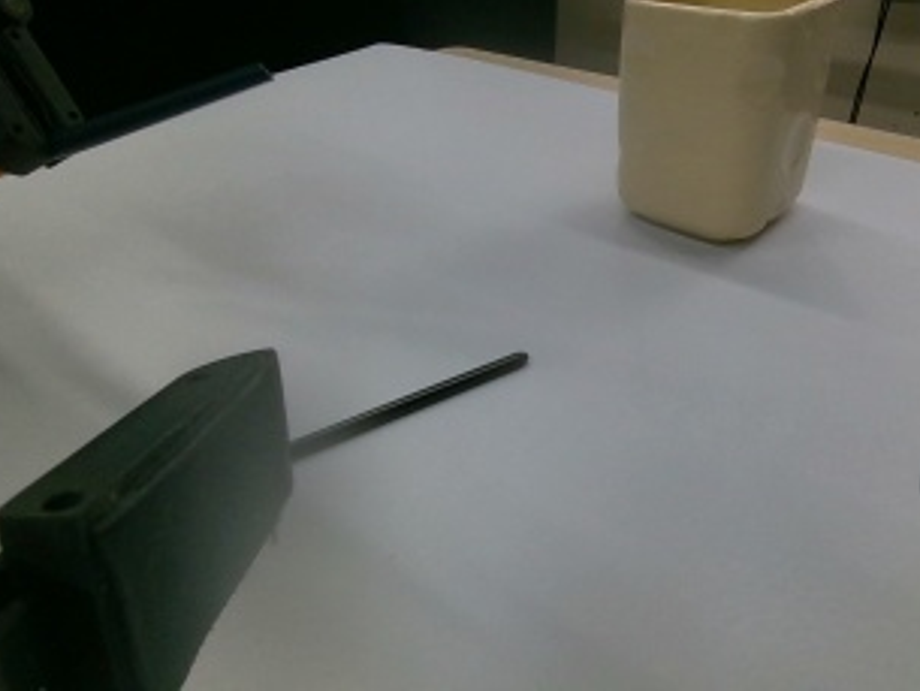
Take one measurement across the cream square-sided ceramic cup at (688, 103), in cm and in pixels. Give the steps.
Real size: about 9.6 cm
Endpoints: (618, 96), (816, 118)
Size in the image = sqrt((816 - 618)^2 + (118 - 96)^2) = 199 px
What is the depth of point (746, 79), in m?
0.277
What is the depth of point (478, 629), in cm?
17.4
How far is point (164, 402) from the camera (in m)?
0.073
